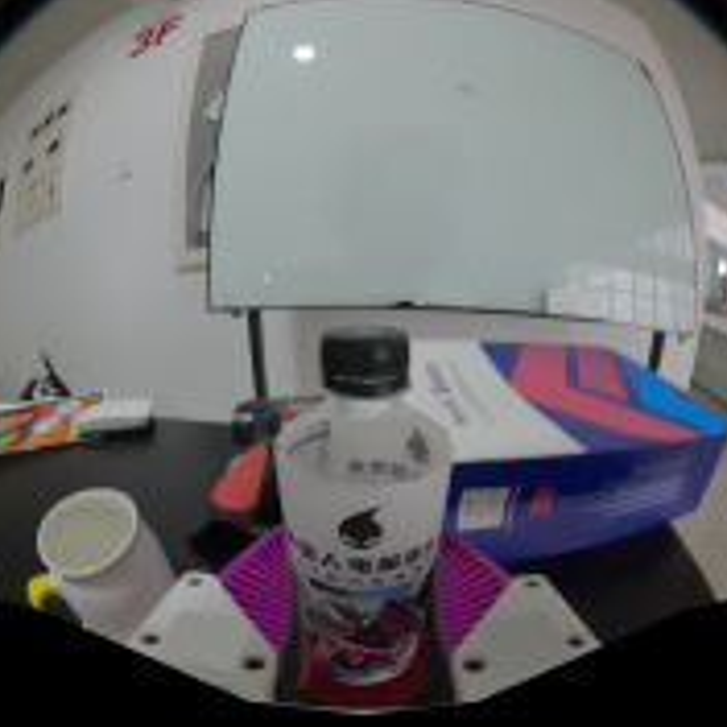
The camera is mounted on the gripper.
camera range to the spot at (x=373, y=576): 97mm
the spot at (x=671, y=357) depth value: 1129mm
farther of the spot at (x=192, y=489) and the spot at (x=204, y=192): the spot at (x=204, y=192)
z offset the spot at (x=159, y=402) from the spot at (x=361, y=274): 632mm
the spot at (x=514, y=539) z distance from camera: 242mm
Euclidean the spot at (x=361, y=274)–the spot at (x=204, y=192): 749mm
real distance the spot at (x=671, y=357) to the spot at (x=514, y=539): 1519mm
